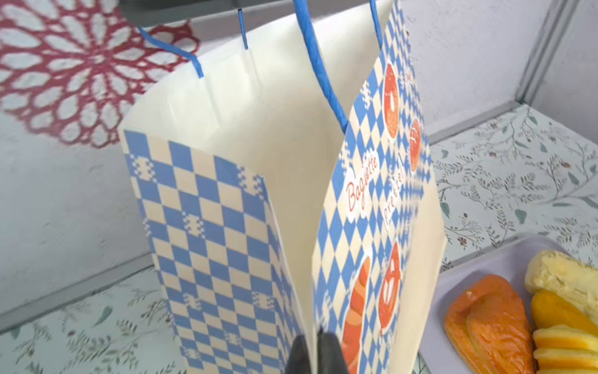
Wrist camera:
Estimate the camera's range to the spot at (256,62).
Maybe 22.4 centimetres.
Need to know the nearer one: the spot at (10,225) or the spot at (559,137).
The spot at (10,225) sits closer.
What's the as-the-crow-flies distance from the spot at (572,74) to the spot at (559,137)?
The distance is about 14.7 centimetres.
Is it the case that the spot at (41,153) lies farther from the camera than the spot at (325,230)?
yes
Checking: how far is the spot at (572,74) from my camera right now?
It's roughly 65.7 centimetres from the lens.
How far does the camera sit from the spot at (480,33)?
I'd estimate 58.1 centimetres.
Calculate the distance from the spot at (480,33) to the spot at (41,153).
They're about 70.3 centimetres apart.
